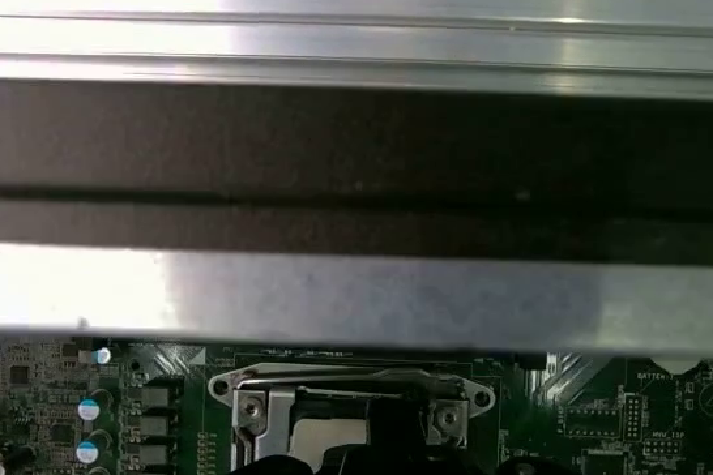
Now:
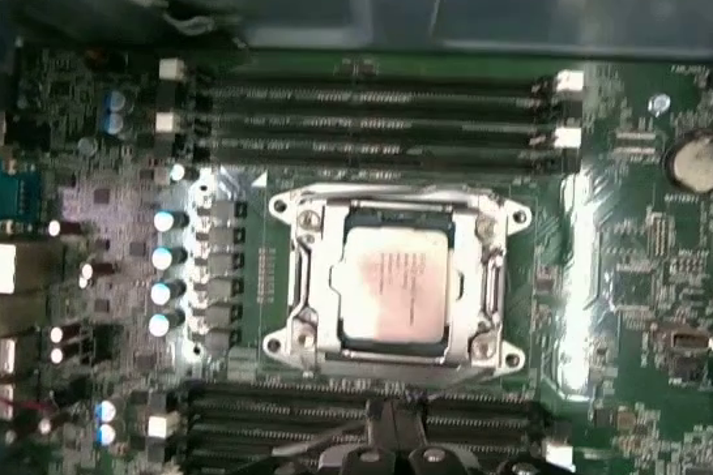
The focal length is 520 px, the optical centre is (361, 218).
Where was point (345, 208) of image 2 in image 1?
[291, 394]
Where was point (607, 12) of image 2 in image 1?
hidden
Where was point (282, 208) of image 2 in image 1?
[223, 389]
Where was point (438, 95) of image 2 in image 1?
hidden
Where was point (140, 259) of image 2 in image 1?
[64, 444]
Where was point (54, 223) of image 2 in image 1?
out of view
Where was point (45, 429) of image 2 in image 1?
out of view
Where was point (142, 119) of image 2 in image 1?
hidden
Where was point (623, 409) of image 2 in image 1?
out of view
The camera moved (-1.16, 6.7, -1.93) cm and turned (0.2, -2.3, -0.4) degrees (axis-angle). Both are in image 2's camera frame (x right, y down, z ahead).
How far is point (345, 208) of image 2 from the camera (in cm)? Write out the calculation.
Same point in image 1: (291, 394)
Lens distortion: small
Without the rotation = (291, 394) rotated by (-0.2, 2.3, 0.4) degrees = (311, 395)
Disparity in y = 395 - 208 = 187 px
Pixels from centre = 395 - 218 = 177 px
Depth = (focal length * move down - pixels from centre * move ahead) / disparity = (520 * 6.7 - 177 * (-1.93)) / 187 = (3484 - (-341.61)) / 187 = 3825.61 / 187 = 20.5 cm
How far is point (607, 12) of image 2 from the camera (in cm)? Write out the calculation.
Same point in image 1: hidden, so can't triangulate
Depth: about 16.5 cm
